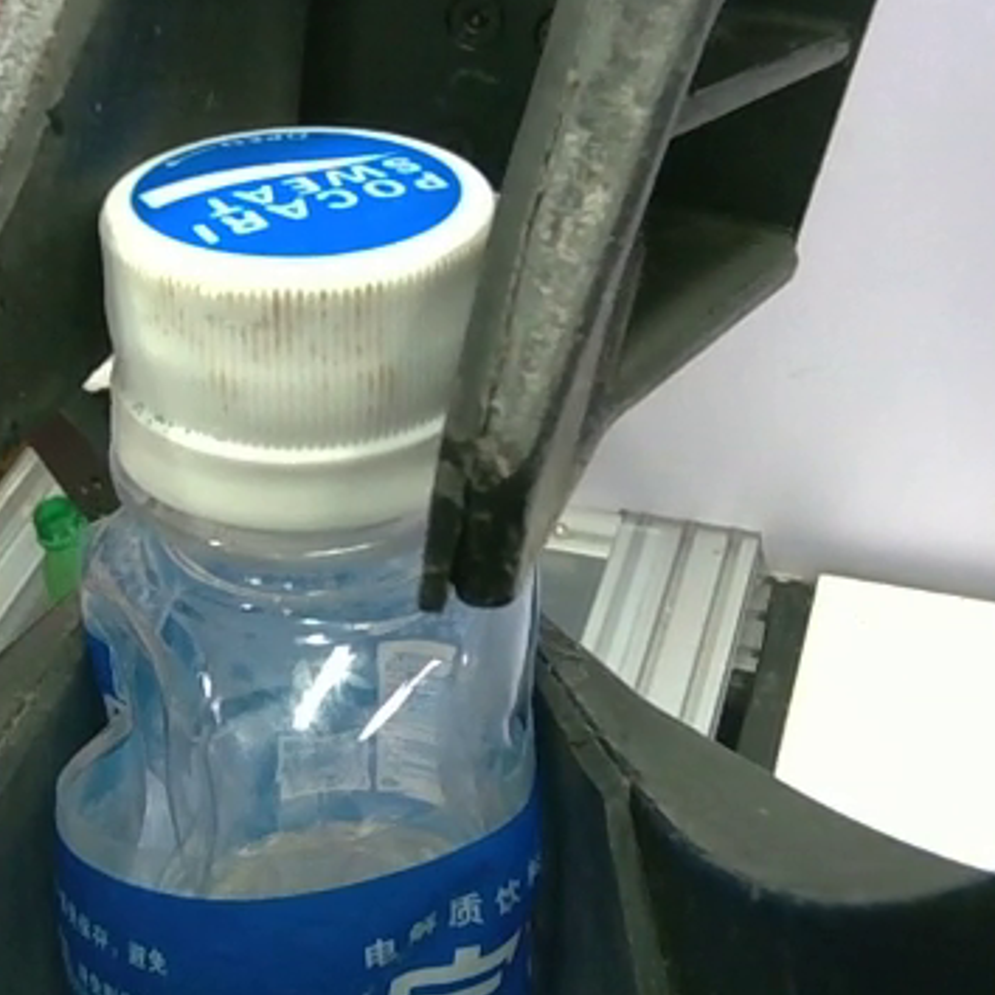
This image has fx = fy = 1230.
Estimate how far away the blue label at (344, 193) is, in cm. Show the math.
Actual span ≈ 2.4 cm
Edges: (133, 193), (462, 193)
Span in pixels = 462 - 133 = 329 px
Distance from the camera = focal length · actual span / span in pixels = 1230 · 2.4 / 329 = 9.0 cm
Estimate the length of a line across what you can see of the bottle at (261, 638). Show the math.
Actual span ≈ 3.7 cm
Edges: (91, 638), (532, 638)
Span in pixels = 532 - 91 = 441 px
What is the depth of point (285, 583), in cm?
9.2
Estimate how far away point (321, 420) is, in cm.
8.4
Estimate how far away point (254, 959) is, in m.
0.092
